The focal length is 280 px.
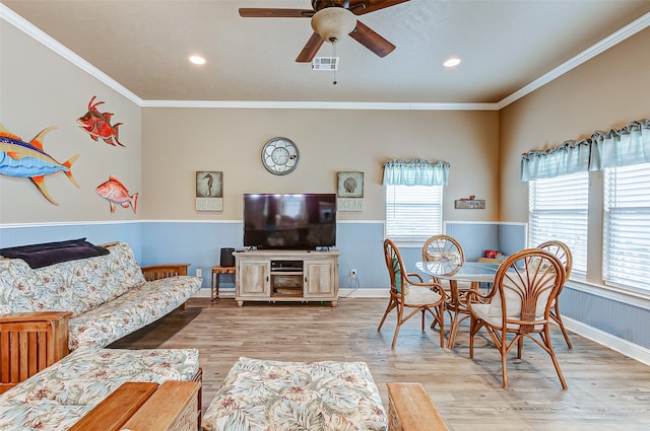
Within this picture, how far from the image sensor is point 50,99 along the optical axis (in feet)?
9.02

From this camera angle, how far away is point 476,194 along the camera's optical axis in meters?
4.34

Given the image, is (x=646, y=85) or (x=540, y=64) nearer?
(x=646, y=85)

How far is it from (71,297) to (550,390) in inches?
150

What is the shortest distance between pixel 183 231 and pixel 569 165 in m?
4.95

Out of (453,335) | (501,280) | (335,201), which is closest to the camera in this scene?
(501,280)

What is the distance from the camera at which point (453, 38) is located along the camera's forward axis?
2.63 meters

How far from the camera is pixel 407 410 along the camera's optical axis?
1.16 metres

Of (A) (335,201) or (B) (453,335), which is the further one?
(A) (335,201)

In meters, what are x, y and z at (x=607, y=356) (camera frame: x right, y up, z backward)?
(2.49, -1.24, -2.50)

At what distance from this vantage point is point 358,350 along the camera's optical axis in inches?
103

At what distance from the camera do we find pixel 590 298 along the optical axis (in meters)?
2.87

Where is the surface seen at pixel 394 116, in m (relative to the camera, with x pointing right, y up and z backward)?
(1.05, 1.50, -4.29)

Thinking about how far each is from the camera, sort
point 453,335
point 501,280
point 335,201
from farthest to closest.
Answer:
1. point 335,201
2. point 453,335
3. point 501,280

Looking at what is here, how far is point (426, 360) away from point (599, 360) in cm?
149

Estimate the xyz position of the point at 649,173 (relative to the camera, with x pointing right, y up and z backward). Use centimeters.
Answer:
(275, 35, -241)

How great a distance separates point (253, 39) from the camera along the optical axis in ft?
8.67

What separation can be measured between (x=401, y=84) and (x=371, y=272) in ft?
8.63

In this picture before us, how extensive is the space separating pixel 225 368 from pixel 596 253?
12.0 feet

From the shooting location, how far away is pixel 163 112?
4.20 metres

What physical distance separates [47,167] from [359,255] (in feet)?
12.1

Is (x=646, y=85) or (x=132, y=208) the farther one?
(x=132, y=208)

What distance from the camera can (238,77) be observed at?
11.2ft
